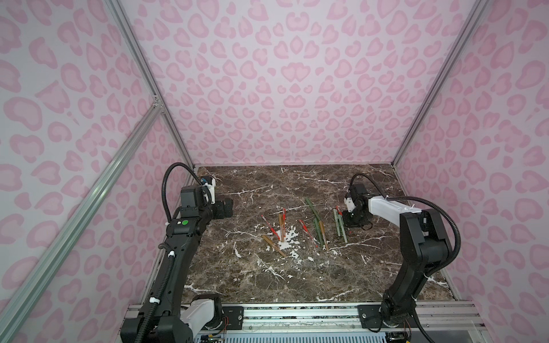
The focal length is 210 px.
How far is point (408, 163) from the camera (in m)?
1.159
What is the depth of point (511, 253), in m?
0.651
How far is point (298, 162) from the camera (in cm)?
126.1
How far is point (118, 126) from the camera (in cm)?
74.3
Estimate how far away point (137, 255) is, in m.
0.833
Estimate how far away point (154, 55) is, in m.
0.829
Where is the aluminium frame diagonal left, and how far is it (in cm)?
(135, 135), 78.7 cm
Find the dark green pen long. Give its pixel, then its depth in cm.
(306, 198), 107.0 cm
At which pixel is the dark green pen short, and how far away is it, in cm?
(316, 224), 97.4 cm
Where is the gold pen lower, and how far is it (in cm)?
(268, 240), 93.2 cm
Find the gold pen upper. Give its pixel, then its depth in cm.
(280, 217), 100.4 cm
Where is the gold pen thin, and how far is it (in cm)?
(321, 223), 98.6 cm
